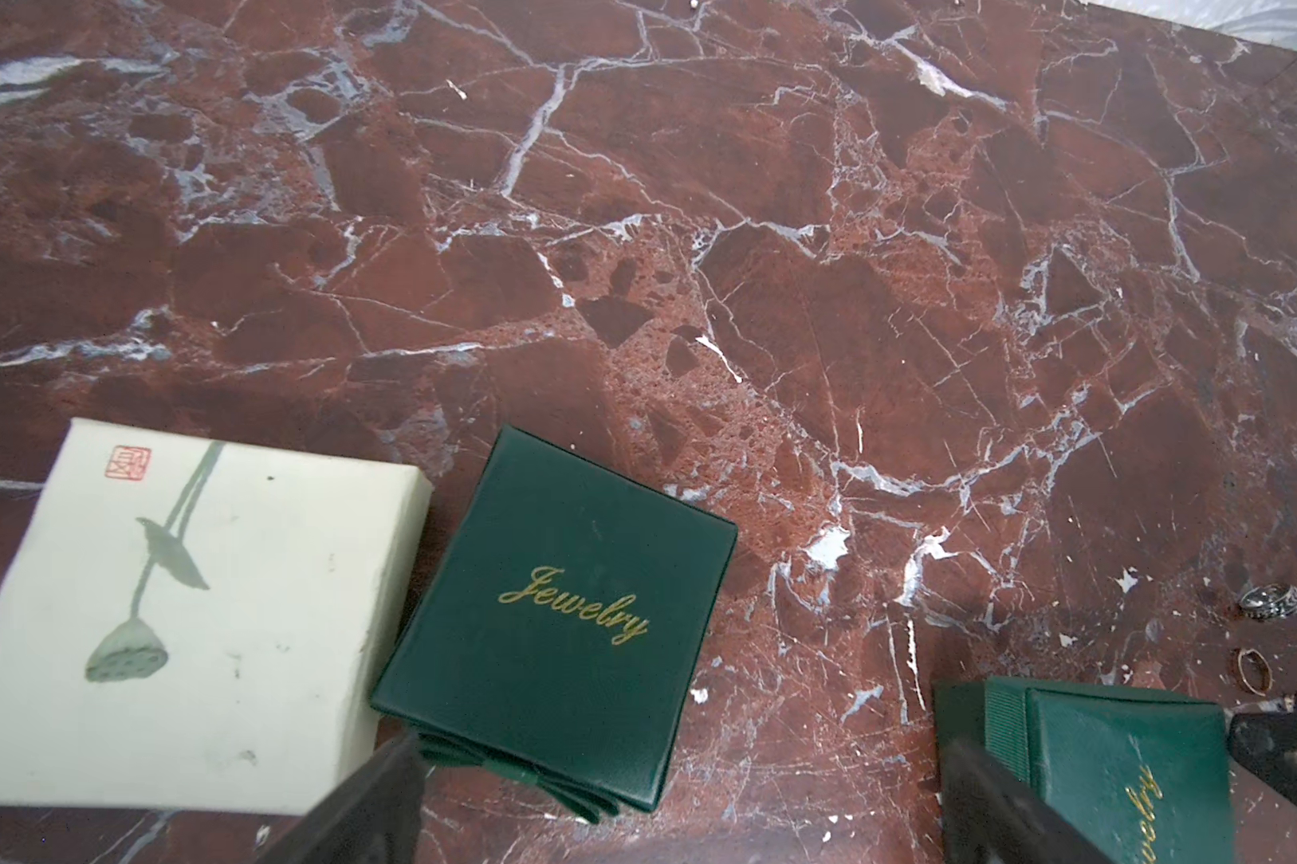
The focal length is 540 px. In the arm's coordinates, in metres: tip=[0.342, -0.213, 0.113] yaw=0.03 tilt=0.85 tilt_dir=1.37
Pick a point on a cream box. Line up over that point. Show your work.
Cream box: pixel (174, 610)
Spot straight below the gripper: (629, 734)
Gap right in the image ~ -0.119 m
Gap up in the image ~ 0.030 m
Image right, in the arm's axes = (cos(yaw), sin(yaw)) = (cos(0.03), sin(0.03)) = (1.000, 0.030)
Image up, in the arm's axes = (-sin(yaw), cos(yaw)) = (-0.030, 1.000)
Move = gap right * image right + gap up * image up = -0.119 * (1.000, 0.030) + 0.030 * (-0.030, 1.000) = (-0.120, 0.026) m
Target = tip + move = (0.342, -0.213) + (-0.120, 0.026) = (0.222, -0.187) m
Distance to move = sqrt((-0.120)**2 + 0.026**2) = 0.123 m
Lined up before moving (within 0.02 m)? 0.123 >= 0.02, so no
